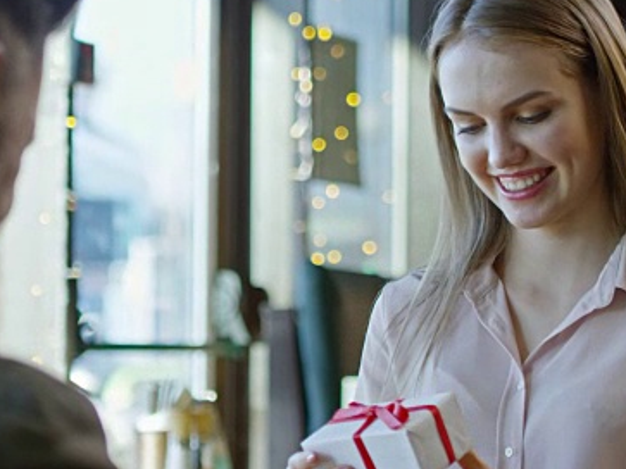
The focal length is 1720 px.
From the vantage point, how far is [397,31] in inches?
226

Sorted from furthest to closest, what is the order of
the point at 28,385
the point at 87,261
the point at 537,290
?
the point at 87,261 → the point at 537,290 → the point at 28,385

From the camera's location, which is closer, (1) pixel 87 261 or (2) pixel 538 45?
(2) pixel 538 45

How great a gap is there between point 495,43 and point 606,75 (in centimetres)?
12

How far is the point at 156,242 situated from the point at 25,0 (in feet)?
14.9

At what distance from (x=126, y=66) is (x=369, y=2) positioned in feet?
3.48

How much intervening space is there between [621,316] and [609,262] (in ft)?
0.19

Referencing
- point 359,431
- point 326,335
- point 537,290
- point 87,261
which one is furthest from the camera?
point 87,261

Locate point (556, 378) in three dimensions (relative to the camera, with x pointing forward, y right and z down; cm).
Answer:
(173, 25, 15)

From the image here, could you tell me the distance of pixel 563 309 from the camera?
1787 millimetres

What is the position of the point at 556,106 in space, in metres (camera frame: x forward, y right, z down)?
(1.69, 0.24, -0.13)

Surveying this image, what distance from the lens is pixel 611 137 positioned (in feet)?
5.71

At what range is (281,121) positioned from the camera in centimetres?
556

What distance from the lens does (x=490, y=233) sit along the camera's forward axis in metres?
1.85

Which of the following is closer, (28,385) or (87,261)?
(28,385)

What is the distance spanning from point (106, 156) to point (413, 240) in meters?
1.31

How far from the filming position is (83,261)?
474 centimetres

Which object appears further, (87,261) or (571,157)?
(87,261)

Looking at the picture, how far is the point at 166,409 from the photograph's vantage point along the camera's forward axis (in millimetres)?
3929

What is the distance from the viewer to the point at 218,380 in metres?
5.53

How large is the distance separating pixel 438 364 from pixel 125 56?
10.8ft

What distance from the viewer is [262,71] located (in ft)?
18.3

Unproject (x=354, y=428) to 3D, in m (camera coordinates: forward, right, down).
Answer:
(1.54, 0.04, 0.17)
